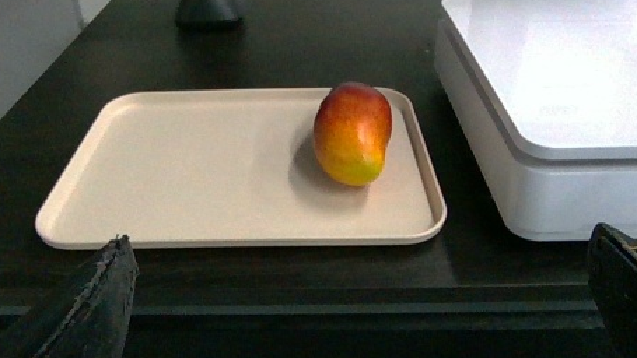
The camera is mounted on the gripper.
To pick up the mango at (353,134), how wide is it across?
About 5.9 cm.

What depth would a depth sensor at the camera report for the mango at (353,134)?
About 42.8 cm.

